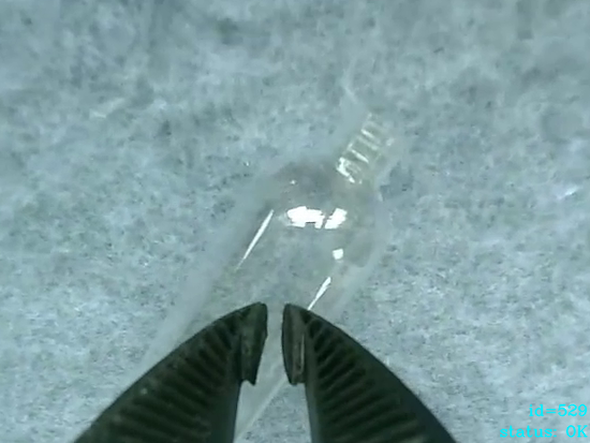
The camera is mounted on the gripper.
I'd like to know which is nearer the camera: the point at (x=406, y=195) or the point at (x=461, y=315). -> The point at (x=406, y=195) is nearer.
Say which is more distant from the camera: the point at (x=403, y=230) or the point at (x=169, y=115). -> The point at (x=403, y=230) is the more distant one.
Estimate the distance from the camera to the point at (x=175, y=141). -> Looks like 0.118 meters.
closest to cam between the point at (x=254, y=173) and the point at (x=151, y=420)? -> The point at (x=151, y=420) is in front.
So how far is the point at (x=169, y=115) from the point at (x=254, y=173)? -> That's roughly 0.024 meters.
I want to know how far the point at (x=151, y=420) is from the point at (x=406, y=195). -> About 0.083 meters, straight-line.
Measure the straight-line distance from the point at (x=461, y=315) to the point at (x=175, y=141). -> Straight line: 0.103 meters.
